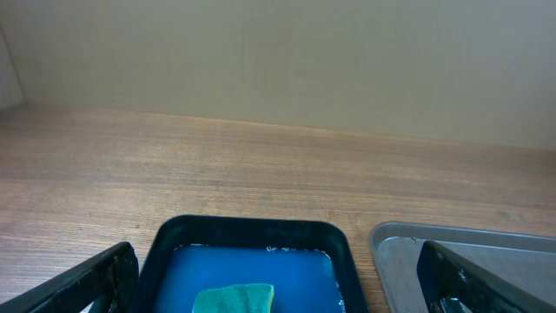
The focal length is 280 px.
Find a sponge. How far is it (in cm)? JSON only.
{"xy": [234, 298], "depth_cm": 22.6}
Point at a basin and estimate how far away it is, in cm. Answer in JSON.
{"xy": [252, 230], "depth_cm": 29.7}
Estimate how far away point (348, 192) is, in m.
0.425
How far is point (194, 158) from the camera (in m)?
0.463
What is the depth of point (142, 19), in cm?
50.9
